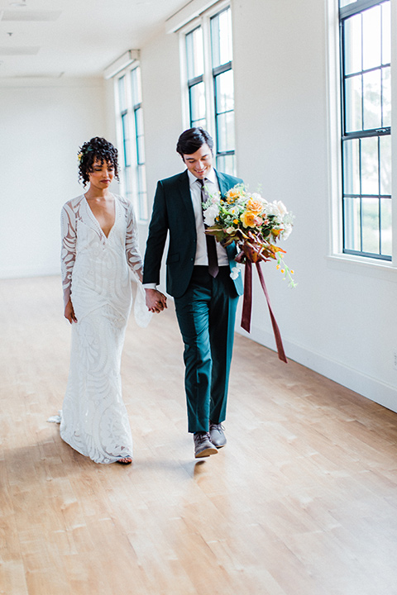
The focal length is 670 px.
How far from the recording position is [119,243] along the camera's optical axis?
3525 mm

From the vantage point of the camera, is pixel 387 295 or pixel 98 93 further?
pixel 98 93

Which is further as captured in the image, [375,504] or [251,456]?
[251,456]

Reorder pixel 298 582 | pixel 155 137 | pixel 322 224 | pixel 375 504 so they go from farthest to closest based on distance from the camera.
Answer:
pixel 155 137, pixel 322 224, pixel 375 504, pixel 298 582

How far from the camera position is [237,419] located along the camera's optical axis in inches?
159

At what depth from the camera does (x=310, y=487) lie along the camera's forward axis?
10.0ft

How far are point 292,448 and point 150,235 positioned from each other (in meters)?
1.34

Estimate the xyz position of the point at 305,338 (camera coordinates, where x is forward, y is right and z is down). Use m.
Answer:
(5.16, 0.83, 0.32)

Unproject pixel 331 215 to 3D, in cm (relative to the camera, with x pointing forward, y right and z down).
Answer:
(462, 92, -57)

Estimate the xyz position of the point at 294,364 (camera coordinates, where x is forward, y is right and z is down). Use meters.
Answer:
(5.21, 0.75, 0.52)

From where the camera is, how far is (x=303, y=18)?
187 inches

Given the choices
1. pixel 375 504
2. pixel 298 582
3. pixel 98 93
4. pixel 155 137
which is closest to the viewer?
pixel 298 582

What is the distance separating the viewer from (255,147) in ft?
18.9

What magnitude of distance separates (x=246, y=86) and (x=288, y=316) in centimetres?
206

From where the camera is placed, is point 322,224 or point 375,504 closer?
point 375,504

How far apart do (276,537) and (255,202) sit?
151 centimetres

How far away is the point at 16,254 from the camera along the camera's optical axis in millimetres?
12266

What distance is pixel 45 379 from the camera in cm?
514

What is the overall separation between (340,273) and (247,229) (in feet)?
5.19

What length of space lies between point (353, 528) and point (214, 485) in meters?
0.72

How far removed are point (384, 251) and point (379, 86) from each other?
39.9 inches

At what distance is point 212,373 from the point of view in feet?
11.7

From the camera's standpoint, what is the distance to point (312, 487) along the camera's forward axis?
306 centimetres
